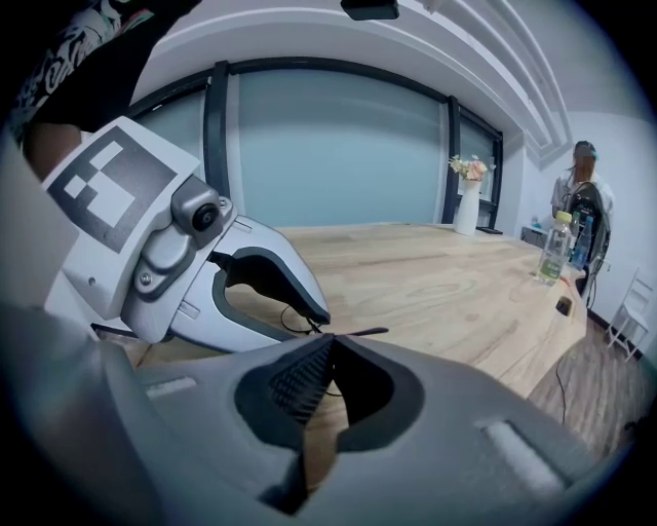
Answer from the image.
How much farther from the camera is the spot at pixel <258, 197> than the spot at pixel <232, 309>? 82.1 centimetres
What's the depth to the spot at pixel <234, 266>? 10.8 centimetres
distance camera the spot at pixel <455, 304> 18.1 centimetres
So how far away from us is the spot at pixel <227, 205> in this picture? 9.8 centimetres
